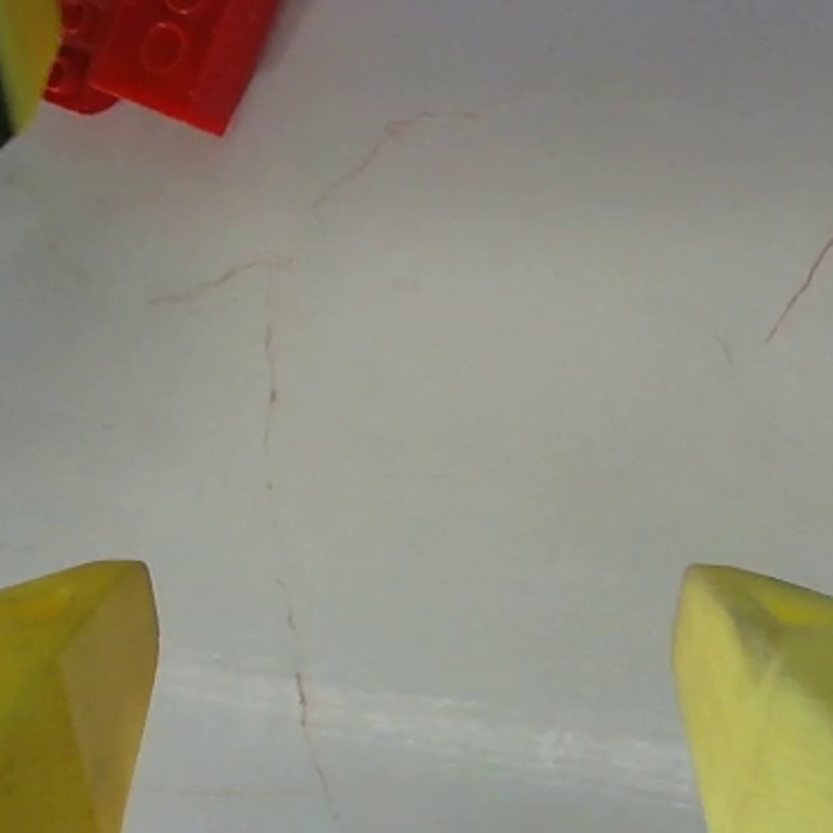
Lining my fingers up with the red lego near (x=174, y=42) takes a sideways move of 2.4 inches left.
Depth-wise, along the approach, the red lego near (x=174, y=42) lies in front of the fingers by 6.4 inches.
In the gripper's frame, the red lego near (x=174, y=42) sits relative to its pointing line, up or down, at 0.9 inches up.
